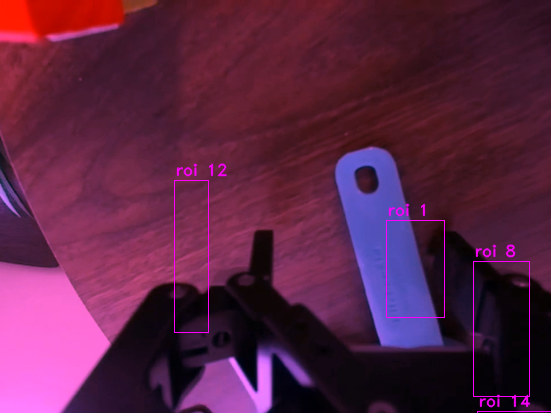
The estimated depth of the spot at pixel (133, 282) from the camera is 8 in.
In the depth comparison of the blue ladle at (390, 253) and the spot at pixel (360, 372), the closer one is the spot at pixel (360, 372).
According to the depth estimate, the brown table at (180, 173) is 7 in from the camera.
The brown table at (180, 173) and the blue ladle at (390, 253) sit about 3 in from each other.
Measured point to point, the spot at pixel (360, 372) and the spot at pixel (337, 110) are 4 in apart.
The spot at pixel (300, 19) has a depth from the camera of 5 in.
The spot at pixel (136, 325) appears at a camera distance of 4 in.
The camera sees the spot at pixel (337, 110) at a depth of 6 in.
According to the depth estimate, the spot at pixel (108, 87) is 6 in from the camera.
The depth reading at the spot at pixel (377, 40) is 5 in.
